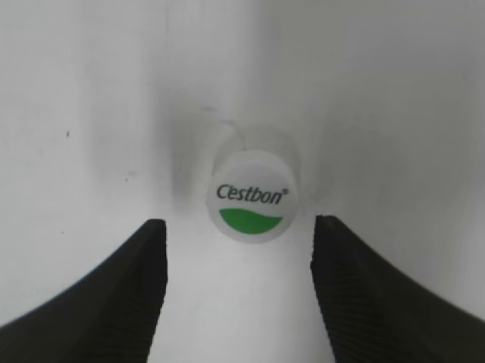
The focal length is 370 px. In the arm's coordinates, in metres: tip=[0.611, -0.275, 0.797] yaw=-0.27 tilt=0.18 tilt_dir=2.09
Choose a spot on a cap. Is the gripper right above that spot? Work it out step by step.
Cap: at (251, 193)
Where the gripper would land: (241, 241)
Offset right in the picture: about 0.005 m
Offset up in the picture: about 0.025 m
Picture right, in the arm's axes = (cos(yaw), sin(yaw)) = (cos(-0.27), sin(-0.27)) = (0.964, -0.267)
Picture up, in the arm's axes = (-sin(yaw), cos(yaw)) = (0.267, 0.964)
Move = offset right * picture right + offset up * picture up = 0.005 * (0.964, -0.267) + 0.025 * (0.267, 0.964) = (0.011, 0.023) m
Goal = tip + move = (0.611, -0.275) + (0.011, 0.023) = (0.622, -0.252) m
Distance to move = sqrt(0.011^2 + 0.023^2) = 0.025 m
Lined up (within 0.02 m)? 0.025 >= 0.02, so no
